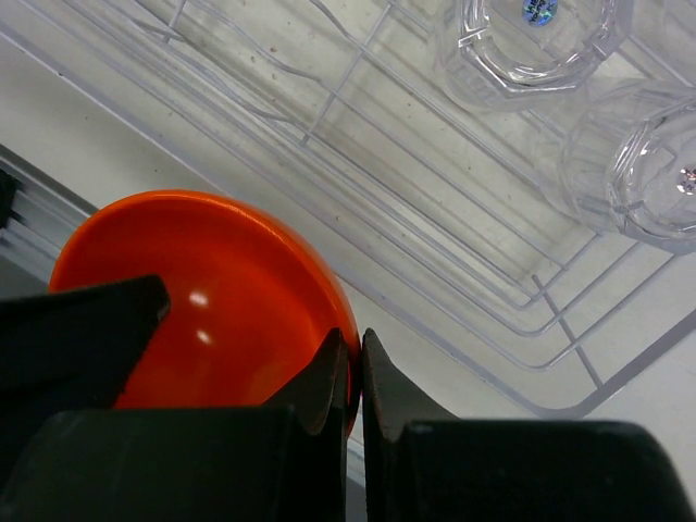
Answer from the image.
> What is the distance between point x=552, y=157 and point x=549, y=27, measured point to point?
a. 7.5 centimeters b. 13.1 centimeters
b.
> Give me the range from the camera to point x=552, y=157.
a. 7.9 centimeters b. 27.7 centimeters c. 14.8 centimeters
b.
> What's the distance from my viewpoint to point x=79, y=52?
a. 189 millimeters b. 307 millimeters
b.
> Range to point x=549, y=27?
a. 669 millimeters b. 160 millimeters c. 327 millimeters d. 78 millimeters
b.
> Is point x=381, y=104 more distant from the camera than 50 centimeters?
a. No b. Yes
a.
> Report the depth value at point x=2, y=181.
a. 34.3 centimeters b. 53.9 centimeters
a.
